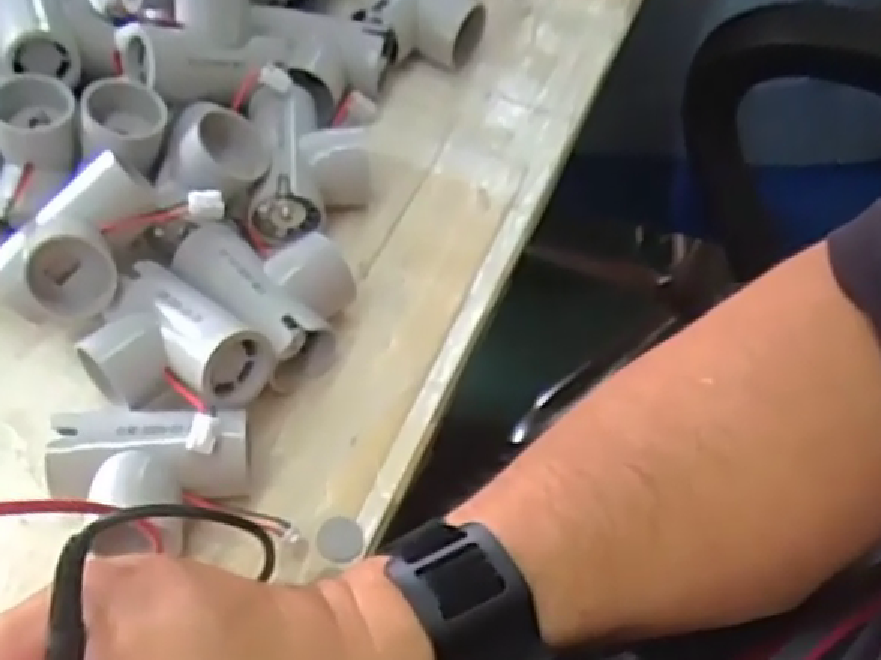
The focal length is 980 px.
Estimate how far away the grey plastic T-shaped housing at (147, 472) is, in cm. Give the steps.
Opposite edges: (46, 478), (250, 478)
Real size ≈ 7.7 cm
Size in the image = 250 − 46 = 204 px
Distance from the camera = focal length × real size ÷ size in the image = 980 × 7.7 ÷ 204 = 37.0 cm
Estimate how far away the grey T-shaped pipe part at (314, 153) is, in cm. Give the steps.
Opposite edges: (275, 66), (275, 249)
Real size ≈ 8.5 cm
Size in the image = 249 − 66 = 183 px
Distance from the camera = focal length × real size ÷ size in the image = 980 × 8.5 ÷ 183 = 45.5 cm
